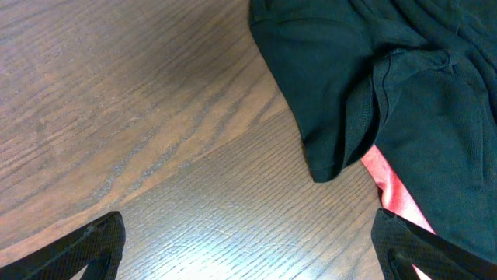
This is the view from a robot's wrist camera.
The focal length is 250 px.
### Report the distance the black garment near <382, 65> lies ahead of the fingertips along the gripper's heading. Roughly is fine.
around 0.17 meters

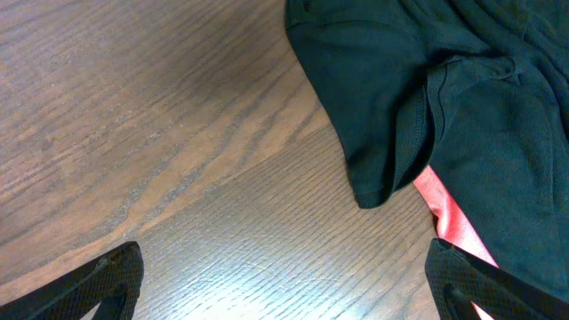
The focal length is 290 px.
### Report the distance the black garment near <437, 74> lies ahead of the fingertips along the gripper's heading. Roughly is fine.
around 0.17 meters

